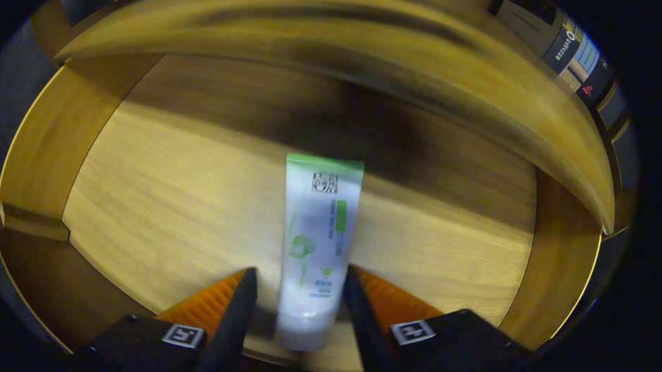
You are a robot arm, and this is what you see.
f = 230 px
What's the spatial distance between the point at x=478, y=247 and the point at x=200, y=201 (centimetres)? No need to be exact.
22 centimetres
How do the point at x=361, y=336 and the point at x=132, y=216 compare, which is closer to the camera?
The point at x=361, y=336
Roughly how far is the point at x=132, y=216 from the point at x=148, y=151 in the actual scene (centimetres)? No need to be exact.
6 centimetres
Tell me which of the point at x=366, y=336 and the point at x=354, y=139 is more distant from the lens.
The point at x=354, y=139
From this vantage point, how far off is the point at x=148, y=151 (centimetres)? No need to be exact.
14 centimetres
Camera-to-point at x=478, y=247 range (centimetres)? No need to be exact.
16 centimetres
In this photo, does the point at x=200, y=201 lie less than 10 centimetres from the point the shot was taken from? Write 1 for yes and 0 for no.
0
